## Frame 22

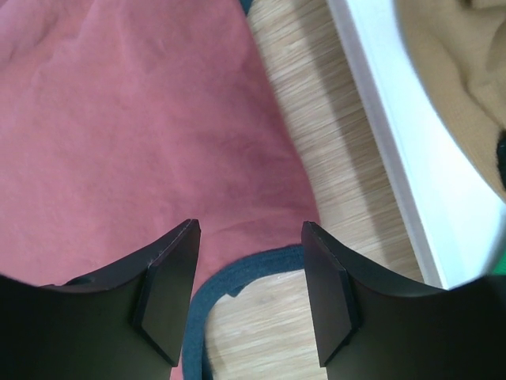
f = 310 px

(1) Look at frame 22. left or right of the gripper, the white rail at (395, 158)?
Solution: Right.
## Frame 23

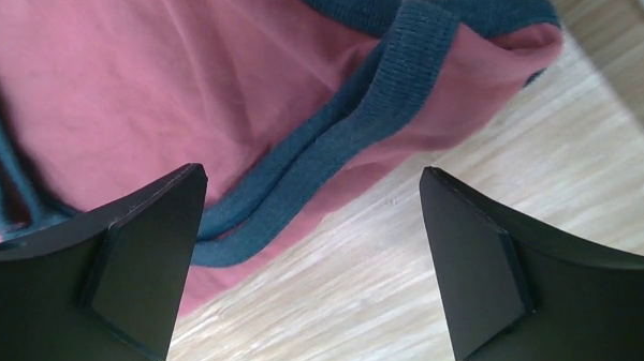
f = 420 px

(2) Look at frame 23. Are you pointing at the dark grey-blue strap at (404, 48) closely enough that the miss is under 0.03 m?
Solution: No.
